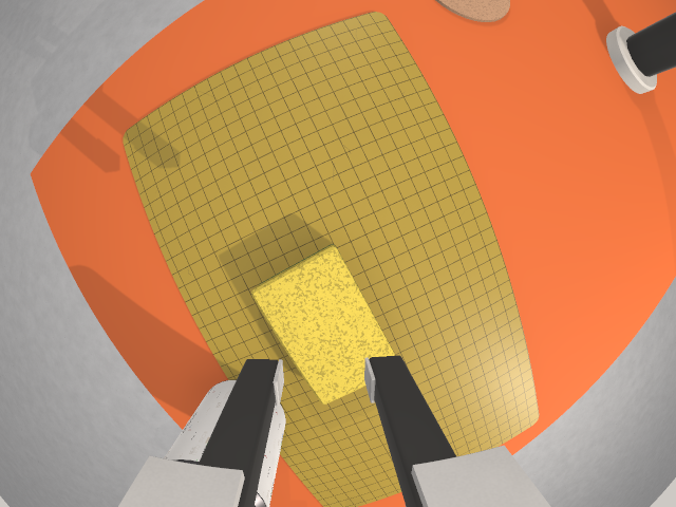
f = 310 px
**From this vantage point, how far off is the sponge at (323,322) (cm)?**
~20.5 centimeters.

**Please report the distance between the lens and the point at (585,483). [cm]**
~108.4 centimeters.

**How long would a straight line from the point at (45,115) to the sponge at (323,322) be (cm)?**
~149.5 centimeters.

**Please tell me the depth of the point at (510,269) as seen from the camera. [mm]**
~236 millimeters.

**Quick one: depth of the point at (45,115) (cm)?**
~79.5 centimeters.

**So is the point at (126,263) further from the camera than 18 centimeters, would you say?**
Yes.

